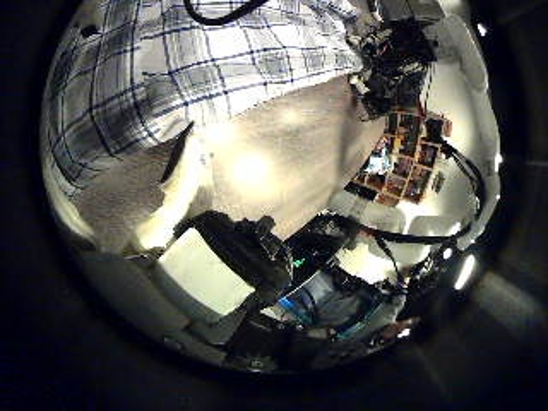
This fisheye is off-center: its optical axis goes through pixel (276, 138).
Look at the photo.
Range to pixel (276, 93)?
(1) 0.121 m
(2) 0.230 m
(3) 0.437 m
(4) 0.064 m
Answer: 1
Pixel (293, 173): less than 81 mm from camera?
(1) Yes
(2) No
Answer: 2
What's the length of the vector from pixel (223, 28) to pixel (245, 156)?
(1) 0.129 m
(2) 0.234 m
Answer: 1
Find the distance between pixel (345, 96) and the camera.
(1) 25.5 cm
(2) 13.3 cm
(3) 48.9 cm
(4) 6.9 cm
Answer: 1
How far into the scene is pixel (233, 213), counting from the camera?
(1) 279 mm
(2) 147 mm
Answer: 2
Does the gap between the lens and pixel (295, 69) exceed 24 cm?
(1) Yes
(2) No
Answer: 2
